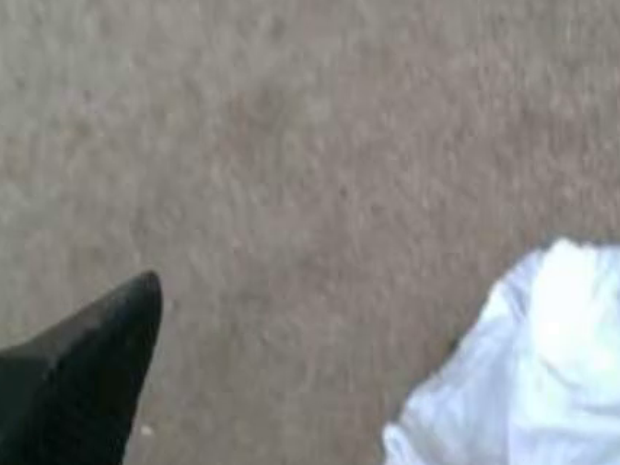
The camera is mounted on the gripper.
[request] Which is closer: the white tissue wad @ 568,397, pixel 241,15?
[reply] the white tissue wad @ 568,397
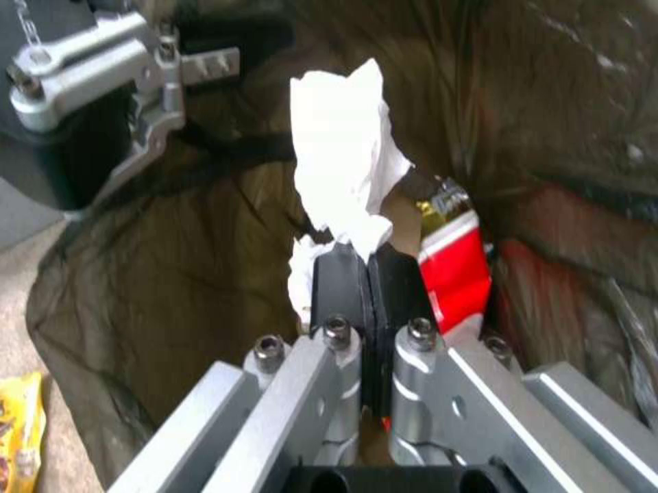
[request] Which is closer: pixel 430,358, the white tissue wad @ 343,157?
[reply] pixel 430,358
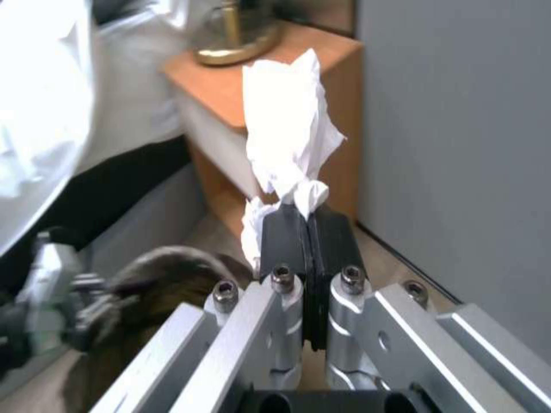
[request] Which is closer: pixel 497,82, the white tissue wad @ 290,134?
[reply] the white tissue wad @ 290,134
